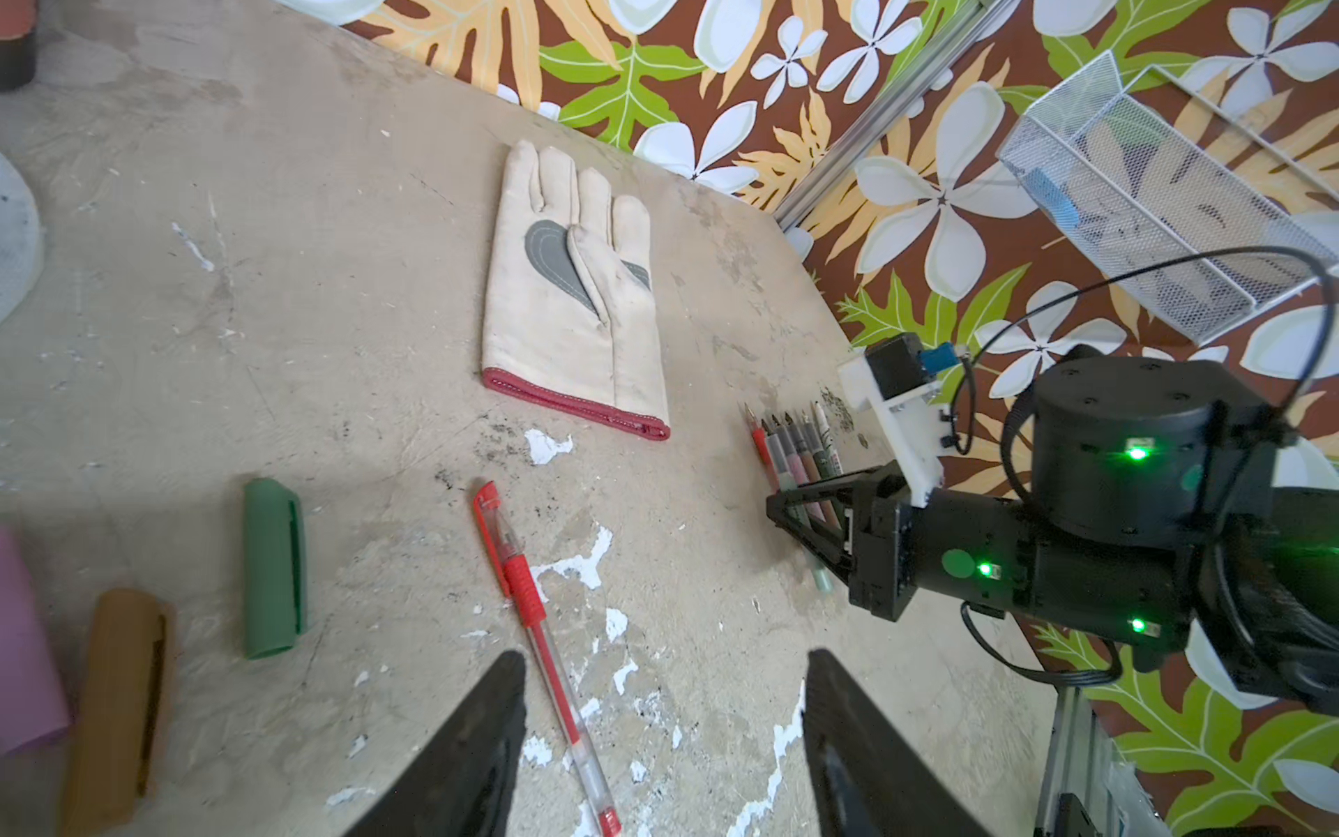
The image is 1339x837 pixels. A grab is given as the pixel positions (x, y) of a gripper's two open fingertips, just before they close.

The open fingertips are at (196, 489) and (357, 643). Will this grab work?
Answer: No

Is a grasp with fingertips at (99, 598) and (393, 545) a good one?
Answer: No

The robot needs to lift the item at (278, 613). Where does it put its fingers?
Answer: [[261, 462], [281, 691]]

